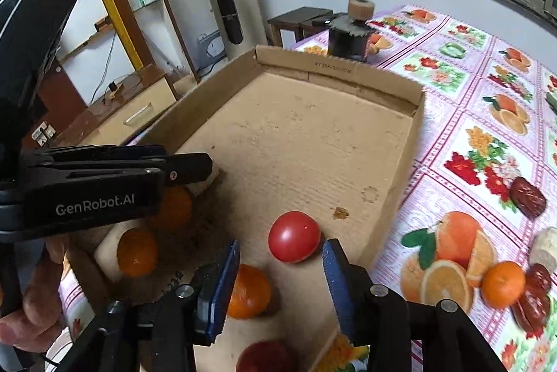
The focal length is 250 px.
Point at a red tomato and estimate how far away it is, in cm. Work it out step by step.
Position in the image: (293, 235)
Edge pixels: (279, 259), (308, 215)
Size in the image = sqrt((308 - 279)^2 + (259 - 215)^2) = 53 px
Real size ≈ 3.2 cm
Distance = focal length * real size / size in the image = 250 * 3.2 / 53 = 15.1 cm
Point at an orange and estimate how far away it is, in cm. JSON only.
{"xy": [252, 289], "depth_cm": 12.4}
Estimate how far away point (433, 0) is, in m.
0.792
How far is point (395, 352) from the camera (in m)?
0.048
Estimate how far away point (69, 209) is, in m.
0.063
